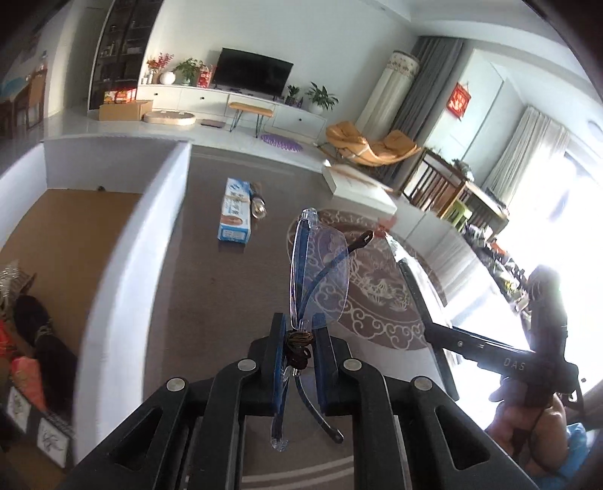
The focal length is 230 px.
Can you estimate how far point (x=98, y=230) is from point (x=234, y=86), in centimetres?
278.6 cm
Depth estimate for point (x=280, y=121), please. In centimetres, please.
238.6 cm
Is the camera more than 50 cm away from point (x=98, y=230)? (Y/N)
N
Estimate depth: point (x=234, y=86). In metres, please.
2.091 m
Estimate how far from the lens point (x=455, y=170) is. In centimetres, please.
181.6 cm
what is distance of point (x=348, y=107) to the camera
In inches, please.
98.1 in
